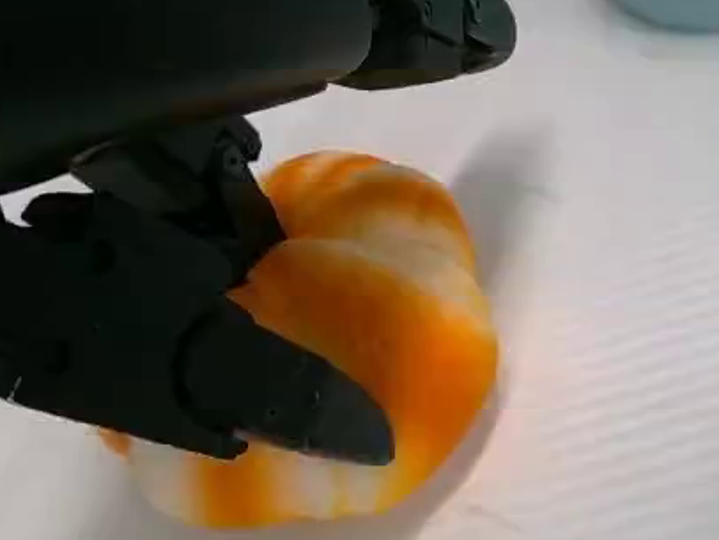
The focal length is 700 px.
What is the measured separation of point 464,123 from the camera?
0.253 metres

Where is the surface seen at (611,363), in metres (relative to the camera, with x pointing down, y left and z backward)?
(0.025, -0.068, -0.187)

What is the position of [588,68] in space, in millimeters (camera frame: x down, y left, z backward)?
(-76, -86, -255)

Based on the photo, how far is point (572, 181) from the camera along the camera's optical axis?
226mm

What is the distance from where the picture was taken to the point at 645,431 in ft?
0.574

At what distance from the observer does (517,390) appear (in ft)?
0.620

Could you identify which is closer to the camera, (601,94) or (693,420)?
(693,420)

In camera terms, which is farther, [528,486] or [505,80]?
[505,80]

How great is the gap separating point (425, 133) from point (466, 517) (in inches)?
5.43

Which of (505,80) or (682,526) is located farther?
(505,80)

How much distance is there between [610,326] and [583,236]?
0.032m

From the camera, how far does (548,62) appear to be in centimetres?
26.1

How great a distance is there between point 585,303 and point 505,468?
0.177 ft

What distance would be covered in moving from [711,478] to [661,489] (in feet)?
0.039

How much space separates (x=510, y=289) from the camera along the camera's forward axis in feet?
0.682

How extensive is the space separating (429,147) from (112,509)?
0.505 ft

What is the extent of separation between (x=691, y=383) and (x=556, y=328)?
0.037m

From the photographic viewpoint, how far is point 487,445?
182 millimetres

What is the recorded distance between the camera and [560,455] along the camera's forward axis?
176 millimetres

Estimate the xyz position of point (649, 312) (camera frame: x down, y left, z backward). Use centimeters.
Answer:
(1.2, -8.1, -19.3)

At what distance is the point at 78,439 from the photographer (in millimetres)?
211
